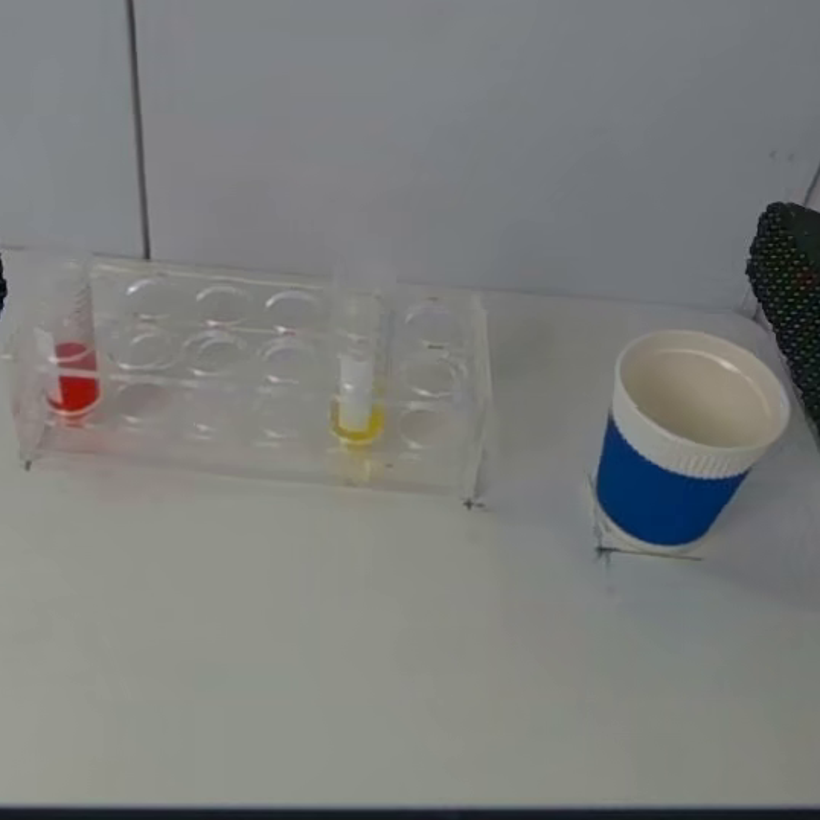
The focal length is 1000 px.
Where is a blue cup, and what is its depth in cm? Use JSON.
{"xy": [686, 438], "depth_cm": 42.8}
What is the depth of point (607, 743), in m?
0.413
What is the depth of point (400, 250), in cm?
63.3
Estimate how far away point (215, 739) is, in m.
0.408
